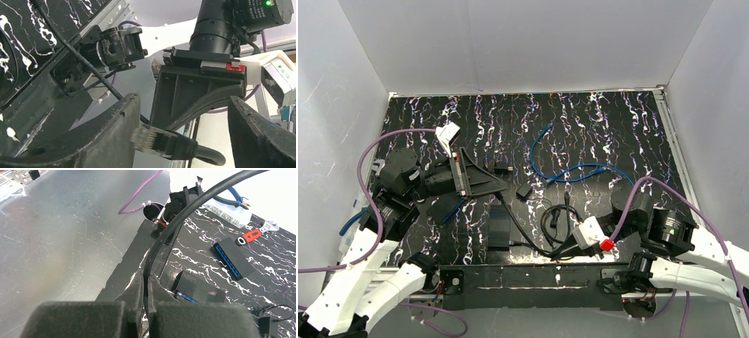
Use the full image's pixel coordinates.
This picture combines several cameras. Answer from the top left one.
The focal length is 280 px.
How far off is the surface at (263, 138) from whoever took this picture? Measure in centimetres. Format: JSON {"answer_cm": 8.4}
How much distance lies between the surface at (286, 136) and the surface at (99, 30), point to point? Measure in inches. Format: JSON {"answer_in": 25.9}
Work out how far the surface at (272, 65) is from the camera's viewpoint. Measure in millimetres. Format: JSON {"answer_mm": 287}
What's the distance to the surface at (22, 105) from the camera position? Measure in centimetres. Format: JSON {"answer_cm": 50.5}
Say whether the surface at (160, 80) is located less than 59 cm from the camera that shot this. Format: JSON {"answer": true}
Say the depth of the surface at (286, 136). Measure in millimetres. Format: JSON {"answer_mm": 87}
